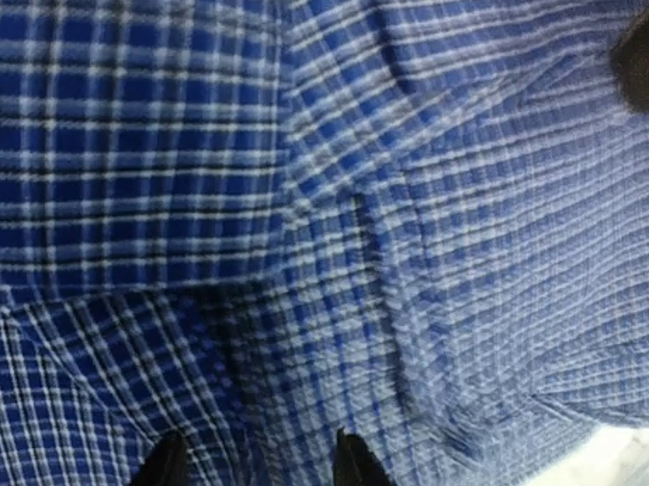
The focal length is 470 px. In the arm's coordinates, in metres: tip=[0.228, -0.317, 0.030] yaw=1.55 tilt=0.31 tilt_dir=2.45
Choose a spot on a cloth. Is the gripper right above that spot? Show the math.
Cloth: pixel (311, 180)
Going straight down, the gripper lands at: (251, 430)
Gap right in the picture ≈ 0.013 m
Gap up in the picture ≈ 0.058 m
Picture right, in the arm's axes = (cos(yaw), sin(yaw)) = (cos(1.55), sin(1.55)) = (0.021, 1.000)
Picture up, in the arm's axes = (-sin(yaw), cos(yaw)) = (-1.000, 0.021)
Move = gap right × picture right + gap up × picture up = 0.013 × (0.021, 1.000) + 0.058 × (-1.000, 0.021) = (-0.058, 0.014) m
Goal = tip + move = (0.228, -0.317) + (-0.058, 0.014) = (0.170, -0.303) m
Length of the move = √((-0.058)² + 0.014²) = 0.060 m
Lined up (within 0.02 m)? 0.060 ≥ 0.02, so no
